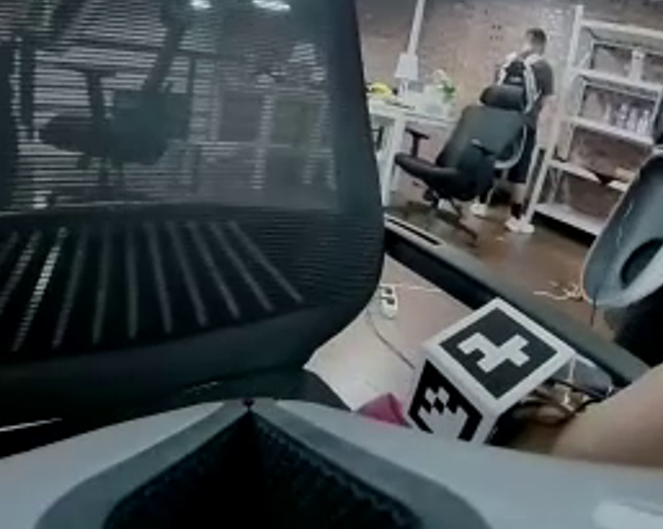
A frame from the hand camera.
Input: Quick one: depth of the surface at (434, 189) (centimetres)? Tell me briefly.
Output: Estimated at 254.5 cm.
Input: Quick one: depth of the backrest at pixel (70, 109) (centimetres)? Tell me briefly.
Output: Estimated at 22.0 cm.
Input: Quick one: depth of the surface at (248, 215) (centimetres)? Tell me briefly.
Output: Estimated at 32.5 cm.
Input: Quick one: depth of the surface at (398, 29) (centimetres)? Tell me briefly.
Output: Estimated at 465.6 cm.
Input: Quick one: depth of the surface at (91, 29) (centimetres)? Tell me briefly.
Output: Estimated at 21.9 cm.
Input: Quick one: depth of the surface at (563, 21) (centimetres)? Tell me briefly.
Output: Estimated at 353.0 cm.
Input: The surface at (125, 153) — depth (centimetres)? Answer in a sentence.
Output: The surface at (125, 153) sits about 25.3 cm away.
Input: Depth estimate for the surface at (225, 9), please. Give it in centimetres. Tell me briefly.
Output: Roughly 28.7 cm from the viewpoint.
